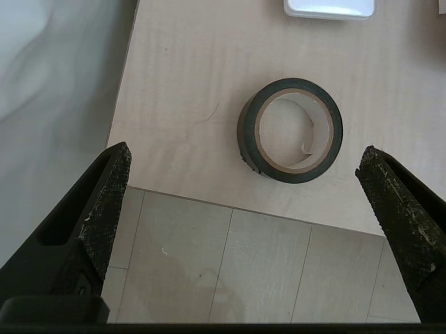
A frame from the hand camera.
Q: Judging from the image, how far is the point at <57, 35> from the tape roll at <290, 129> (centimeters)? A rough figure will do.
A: About 13 cm apart.
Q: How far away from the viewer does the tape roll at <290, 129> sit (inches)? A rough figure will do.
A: 7 in or so.
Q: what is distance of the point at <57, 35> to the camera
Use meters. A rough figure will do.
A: Maybe 0.15 m.
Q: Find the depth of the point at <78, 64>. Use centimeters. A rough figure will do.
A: 17 cm from the camera.
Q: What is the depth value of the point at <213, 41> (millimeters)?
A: Estimated at 170 mm.
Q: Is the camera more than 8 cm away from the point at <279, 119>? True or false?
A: true
